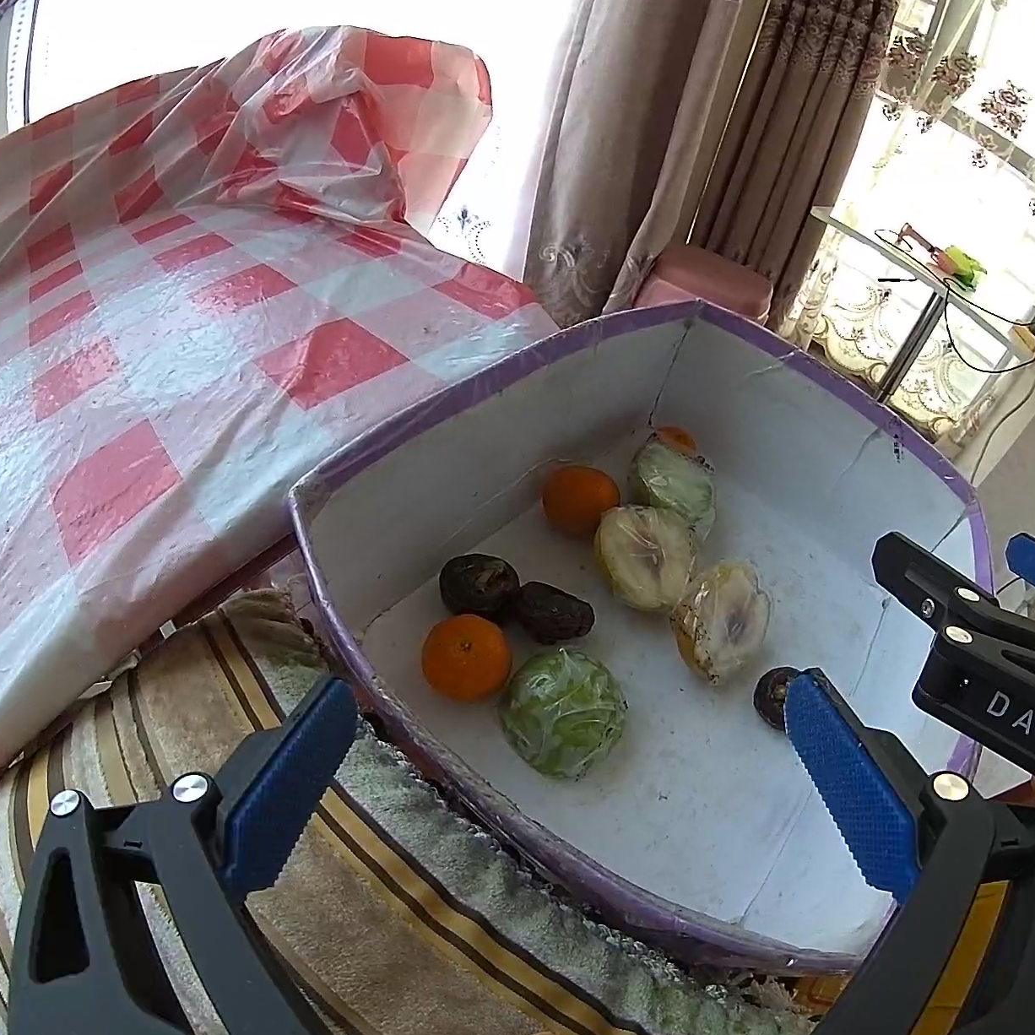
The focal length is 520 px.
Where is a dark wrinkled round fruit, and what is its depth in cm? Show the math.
Pixel: (552, 614)
Edge pixels: (515, 599), (585, 633)
Size in the image = √((585 - 515)² + (633 - 599)²) = 78 px
Physical size ≈ 3.8 cm
Depth = focal length × physical size / size in the image = 520 × 3.8 / 78 = 25.3 cm
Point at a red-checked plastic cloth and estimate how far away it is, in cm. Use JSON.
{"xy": [177, 289], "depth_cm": 22.9}
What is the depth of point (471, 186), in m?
0.899
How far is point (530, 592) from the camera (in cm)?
25.3
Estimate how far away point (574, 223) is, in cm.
94.6
